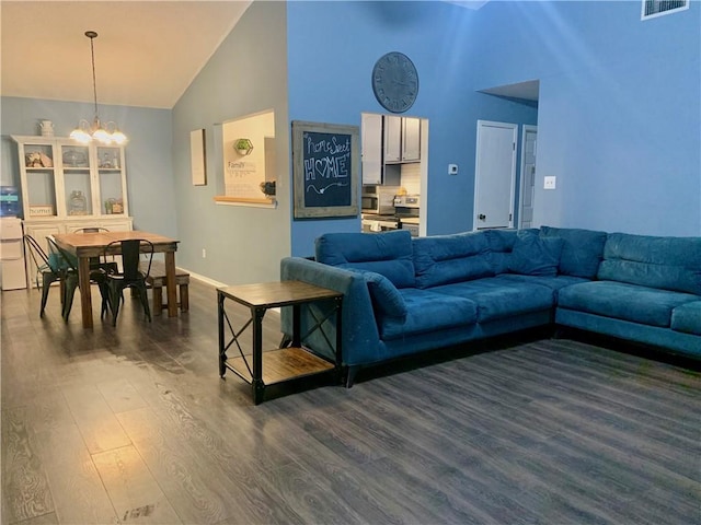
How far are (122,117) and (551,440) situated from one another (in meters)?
6.86

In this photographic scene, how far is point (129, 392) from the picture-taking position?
3.22 metres

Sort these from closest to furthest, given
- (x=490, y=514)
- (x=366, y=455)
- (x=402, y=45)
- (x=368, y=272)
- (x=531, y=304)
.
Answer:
(x=490, y=514) < (x=366, y=455) < (x=368, y=272) < (x=531, y=304) < (x=402, y=45)

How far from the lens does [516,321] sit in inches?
162

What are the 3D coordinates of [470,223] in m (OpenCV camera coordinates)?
(1.43, -0.46, 6.20)

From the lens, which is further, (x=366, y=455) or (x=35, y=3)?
(x=35, y=3)

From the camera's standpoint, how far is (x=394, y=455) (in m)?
2.47

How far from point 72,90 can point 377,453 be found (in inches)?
246

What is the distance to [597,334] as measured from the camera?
14.4ft

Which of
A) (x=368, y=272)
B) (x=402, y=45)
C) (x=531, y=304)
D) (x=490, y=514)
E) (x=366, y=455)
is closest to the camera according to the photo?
(x=490, y=514)

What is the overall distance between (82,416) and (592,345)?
12.2ft

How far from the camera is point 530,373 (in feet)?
11.7

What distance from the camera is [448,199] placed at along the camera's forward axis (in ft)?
19.5

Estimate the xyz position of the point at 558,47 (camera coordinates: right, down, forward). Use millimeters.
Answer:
(2059, -2135, 5148)

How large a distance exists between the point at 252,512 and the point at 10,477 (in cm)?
114

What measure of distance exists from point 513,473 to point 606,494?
376mm

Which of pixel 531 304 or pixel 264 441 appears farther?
pixel 531 304

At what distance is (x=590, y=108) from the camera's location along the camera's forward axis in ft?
16.3

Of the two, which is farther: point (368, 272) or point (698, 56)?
point (698, 56)

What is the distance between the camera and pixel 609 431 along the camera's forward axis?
273 cm

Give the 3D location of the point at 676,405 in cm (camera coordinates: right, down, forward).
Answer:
(192, 84, 306)

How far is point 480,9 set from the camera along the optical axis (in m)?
5.78

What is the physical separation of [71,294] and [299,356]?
2699 mm
